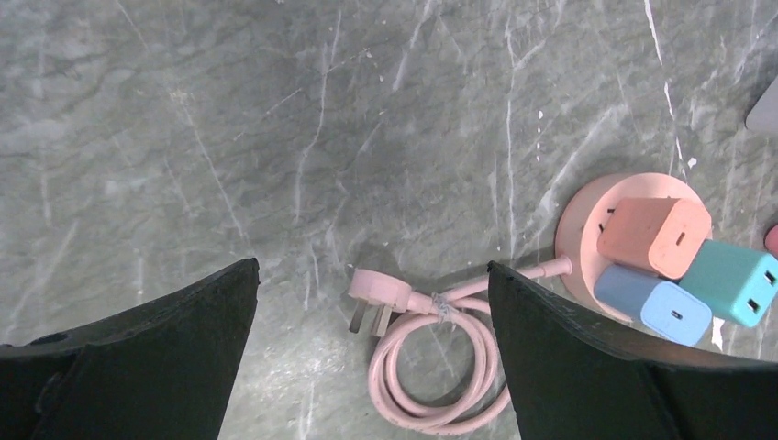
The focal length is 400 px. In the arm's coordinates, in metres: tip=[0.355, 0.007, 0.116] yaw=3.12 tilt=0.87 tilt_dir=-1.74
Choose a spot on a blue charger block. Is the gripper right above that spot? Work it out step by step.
Blue charger block: pixel (650, 298)
Going straight down, the gripper lands at: (351, 243)
Error right in the image ≈ 0.157 m
Error up in the image ≈ -0.026 m
Image right, in the arm's axes = (cos(yaw), sin(yaw)) = (cos(3.12), sin(3.12)) = (-1.000, 0.022)
Image up, in the arm's axes = (-sin(yaw), cos(yaw)) = (-0.022, -1.000)
Move = error right × image right + error up × image up = 0.157 × (-1.000, 0.022) + (-0.026) × (-0.022, -1.000) = (-0.156, 0.029) m
New position = tip + move = (0.355, 0.007) + (-0.156, 0.029) = (0.199, 0.036) m
Distance to move = √((-0.156)² + 0.029²) = 0.159 m
Lined up (within 0.02 m)? 0.159 ≥ 0.02, so no
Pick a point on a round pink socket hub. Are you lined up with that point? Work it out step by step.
Round pink socket hub: pixel (584, 215)
Going straight down, the gripper lands at: (351, 243)
Error right in the image ≈ 0.149 m
Error up in the image ≈ 0.018 m
Image right, in the arm's axes = (cos(yaw), sin(yaw)) = (cos(3.12), sin(3.12)) = (-1.000, 0.022)
Image up, in the arm's axes = (-sin(yaw), cos(yaw)) = (-0.022, -1.000)
Move = error right × image right + error up × image up = 0.149 × (-1.000, 0.022) + 0.018 × (-0.022, -1.000) = (-0.149, -0.015) m
New position = tip + move = (0.355, 0.007) + (-0.149, -0.015) = (0.206, -0.008) m
Distance to move = √((-0.149)² + (-0.015)²) = 0.150 m
Lined up (within 0.02 m)? 0.150 ≥ 0.02, so no
